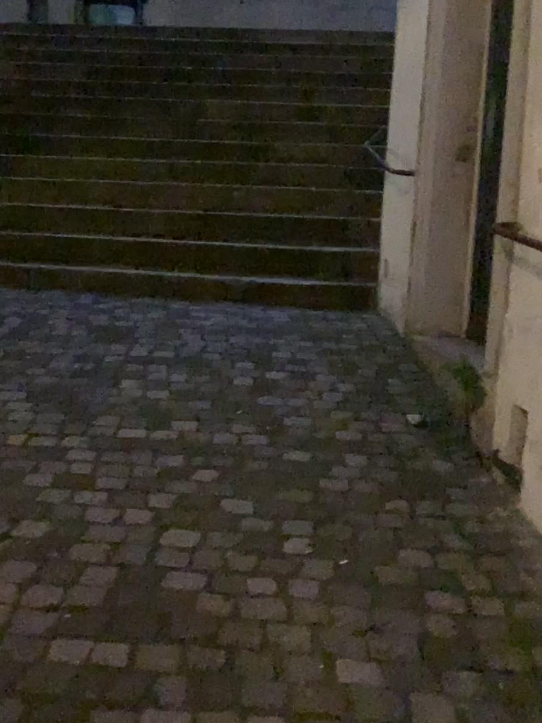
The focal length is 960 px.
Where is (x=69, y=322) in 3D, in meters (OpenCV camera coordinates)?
(-0.96, -0.19, 4.52)

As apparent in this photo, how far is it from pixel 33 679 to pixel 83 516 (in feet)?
2.43

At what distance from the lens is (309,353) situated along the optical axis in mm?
4158

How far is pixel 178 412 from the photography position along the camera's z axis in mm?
3404

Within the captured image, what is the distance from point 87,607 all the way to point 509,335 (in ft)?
5.01

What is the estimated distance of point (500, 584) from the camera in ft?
7.78

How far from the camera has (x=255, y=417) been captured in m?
3.40

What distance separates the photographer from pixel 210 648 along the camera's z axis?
2016 millimetres

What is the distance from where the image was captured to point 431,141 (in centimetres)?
416

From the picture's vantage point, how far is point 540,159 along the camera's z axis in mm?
2708

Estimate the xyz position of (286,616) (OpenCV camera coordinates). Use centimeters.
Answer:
(3, 57, 216)

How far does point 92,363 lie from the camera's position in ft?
12.8

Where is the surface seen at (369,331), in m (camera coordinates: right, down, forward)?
(0.46, -0.14, 4.53)

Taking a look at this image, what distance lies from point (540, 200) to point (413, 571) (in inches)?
43.0

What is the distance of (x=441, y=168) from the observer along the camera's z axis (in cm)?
415
